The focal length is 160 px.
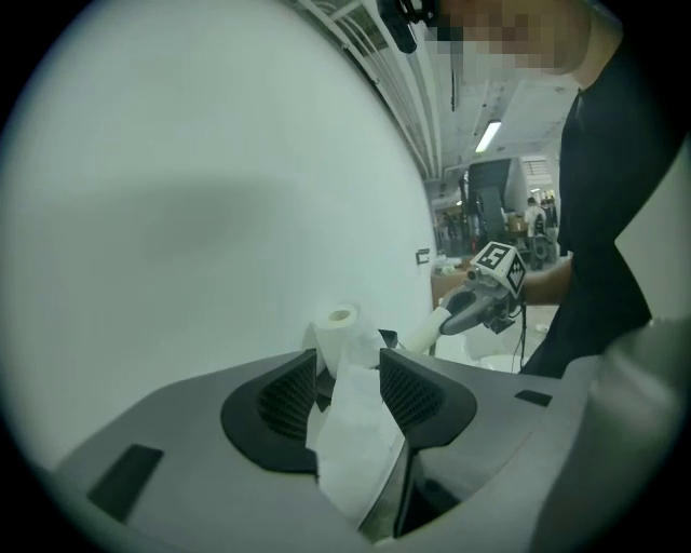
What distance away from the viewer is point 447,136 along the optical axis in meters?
1.65

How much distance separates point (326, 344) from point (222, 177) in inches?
10.87

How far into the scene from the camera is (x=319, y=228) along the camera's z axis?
11.92 inches

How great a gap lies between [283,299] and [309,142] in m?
0.33

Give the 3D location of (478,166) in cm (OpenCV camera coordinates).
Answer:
(308.2, -251.7, 275.7)

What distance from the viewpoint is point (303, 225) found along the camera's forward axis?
271mm

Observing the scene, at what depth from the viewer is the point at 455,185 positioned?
3225mm

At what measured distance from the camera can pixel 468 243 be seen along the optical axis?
346.0cm

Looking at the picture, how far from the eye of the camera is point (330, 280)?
323 mm

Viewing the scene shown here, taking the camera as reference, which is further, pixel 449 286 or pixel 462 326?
pixel 449 286

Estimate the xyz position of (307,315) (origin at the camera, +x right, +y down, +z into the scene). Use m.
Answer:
(-0.066, 0.069, 0.262)

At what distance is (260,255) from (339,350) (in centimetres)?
18.2

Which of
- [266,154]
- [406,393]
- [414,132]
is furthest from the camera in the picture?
[414,132]

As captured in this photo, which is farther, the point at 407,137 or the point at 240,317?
the point at 407,137

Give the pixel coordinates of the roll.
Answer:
[339, 331]

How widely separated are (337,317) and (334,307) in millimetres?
27

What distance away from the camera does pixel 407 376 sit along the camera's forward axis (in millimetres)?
66

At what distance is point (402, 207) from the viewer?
2.919 feet
